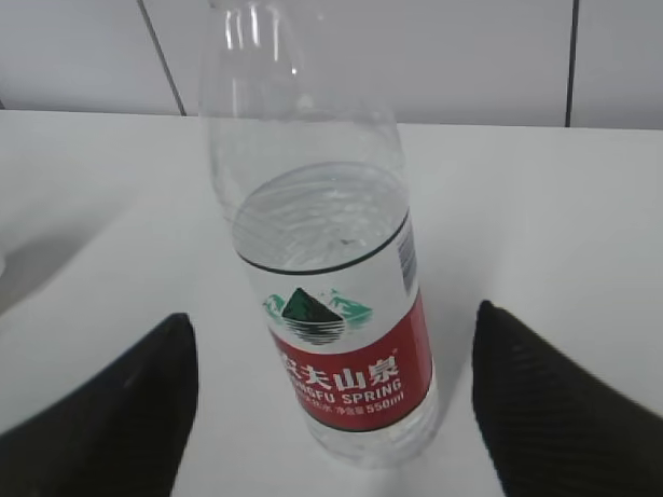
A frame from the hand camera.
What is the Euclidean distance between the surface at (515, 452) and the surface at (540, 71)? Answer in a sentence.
In the real scene, the surface at (515, 452) and the surface at (540, 71) are separated by 38.6 cm, point to point.
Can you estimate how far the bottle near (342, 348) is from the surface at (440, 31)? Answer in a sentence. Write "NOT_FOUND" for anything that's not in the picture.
From the surface at (440, 31) to the bottle near (342, 348) it is 33.3 cm.
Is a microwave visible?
no
